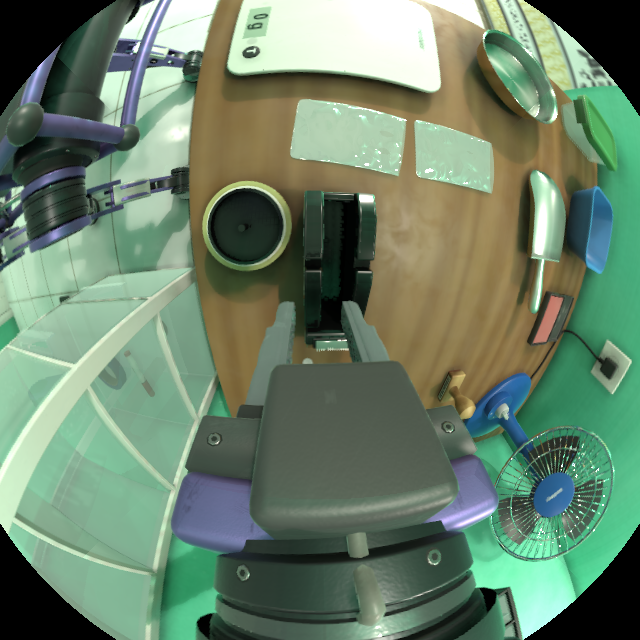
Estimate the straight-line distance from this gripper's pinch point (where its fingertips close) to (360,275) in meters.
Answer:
0.044

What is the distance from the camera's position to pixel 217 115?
148 millimetres

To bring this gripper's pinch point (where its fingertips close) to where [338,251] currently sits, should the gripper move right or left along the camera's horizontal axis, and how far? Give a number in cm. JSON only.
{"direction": "right", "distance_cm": 2.0}

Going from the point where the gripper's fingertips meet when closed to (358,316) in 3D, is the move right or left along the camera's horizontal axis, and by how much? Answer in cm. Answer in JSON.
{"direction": "right", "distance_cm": 2.6}

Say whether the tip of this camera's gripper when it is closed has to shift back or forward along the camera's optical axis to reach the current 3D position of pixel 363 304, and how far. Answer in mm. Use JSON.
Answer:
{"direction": "forward", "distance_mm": 26}

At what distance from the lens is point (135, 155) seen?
14.57 inches

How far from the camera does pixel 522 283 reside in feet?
0.843

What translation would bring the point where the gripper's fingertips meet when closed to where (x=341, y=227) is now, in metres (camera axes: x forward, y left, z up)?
(0.038, -0.022, 0.083)

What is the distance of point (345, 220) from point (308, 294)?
0.084 metres

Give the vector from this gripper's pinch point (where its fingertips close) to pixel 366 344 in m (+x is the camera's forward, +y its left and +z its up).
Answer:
(-0.055, -0.025, -0.018)

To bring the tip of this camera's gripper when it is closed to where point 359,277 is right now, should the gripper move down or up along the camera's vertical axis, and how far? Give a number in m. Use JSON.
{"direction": "up", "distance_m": 0.027}

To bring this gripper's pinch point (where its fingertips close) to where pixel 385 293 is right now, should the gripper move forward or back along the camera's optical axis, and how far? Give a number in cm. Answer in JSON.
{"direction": "forward", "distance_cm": 8.6}

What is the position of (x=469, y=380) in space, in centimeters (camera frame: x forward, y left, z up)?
(34.3, -27.1, -11.0)

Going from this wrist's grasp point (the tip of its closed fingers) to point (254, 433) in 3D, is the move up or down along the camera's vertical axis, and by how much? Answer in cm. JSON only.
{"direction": "down", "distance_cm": 3.7}

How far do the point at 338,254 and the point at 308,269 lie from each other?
0.060 metres

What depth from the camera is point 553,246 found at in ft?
0.664

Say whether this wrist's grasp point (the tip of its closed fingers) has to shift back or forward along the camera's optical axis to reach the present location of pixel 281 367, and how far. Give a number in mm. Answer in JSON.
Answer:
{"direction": "back", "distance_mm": 120}

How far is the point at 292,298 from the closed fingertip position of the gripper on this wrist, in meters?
0.090

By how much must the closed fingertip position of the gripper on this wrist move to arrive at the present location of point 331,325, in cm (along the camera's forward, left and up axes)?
(4.9, -1.2, -1.1)

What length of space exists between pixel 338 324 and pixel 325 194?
0.119m
